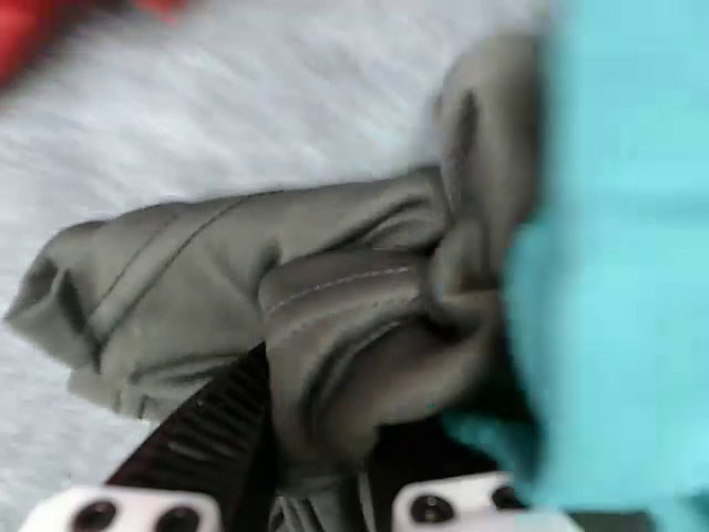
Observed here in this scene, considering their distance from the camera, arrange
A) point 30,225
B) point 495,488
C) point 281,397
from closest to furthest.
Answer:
point 495,488 < point 281,397 < point 30,225

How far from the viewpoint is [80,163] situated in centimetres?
12.1

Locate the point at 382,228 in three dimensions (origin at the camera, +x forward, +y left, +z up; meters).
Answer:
(0.117, -0.010, 0.007)

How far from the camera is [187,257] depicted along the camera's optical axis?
121 millimetres

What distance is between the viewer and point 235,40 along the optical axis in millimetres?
110

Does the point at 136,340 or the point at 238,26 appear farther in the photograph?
the point at 136,340

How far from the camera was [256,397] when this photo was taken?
0.104m

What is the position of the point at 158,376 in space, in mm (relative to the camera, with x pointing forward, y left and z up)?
(133, 48, -31)

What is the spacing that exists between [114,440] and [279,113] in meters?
0.113

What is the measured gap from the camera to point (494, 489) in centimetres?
7.8

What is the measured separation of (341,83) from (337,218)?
30mm

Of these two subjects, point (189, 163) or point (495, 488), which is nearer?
point (495, 488)

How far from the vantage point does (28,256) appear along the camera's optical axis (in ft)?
0.422

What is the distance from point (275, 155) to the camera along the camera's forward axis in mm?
120

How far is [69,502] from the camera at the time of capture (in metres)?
0.072

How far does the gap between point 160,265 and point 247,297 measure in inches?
0.87

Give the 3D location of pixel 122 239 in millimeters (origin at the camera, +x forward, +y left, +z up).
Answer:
(121, 52, 5)

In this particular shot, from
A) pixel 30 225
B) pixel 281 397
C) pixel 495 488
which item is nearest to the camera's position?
pixel 495 488

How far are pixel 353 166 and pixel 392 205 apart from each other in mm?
15

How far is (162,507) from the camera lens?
0.239ft

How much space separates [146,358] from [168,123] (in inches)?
2.34

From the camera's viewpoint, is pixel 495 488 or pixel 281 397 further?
pixel 281 397

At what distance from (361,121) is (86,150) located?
6.5 cm
